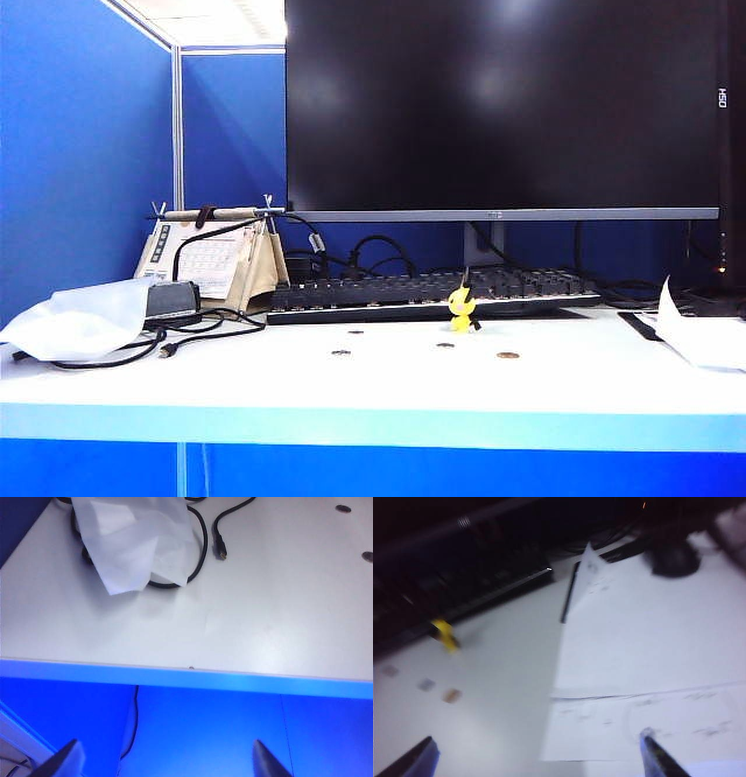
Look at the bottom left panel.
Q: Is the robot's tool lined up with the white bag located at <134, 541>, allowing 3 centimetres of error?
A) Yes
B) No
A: B
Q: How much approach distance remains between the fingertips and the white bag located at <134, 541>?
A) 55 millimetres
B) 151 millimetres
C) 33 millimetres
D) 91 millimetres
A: B
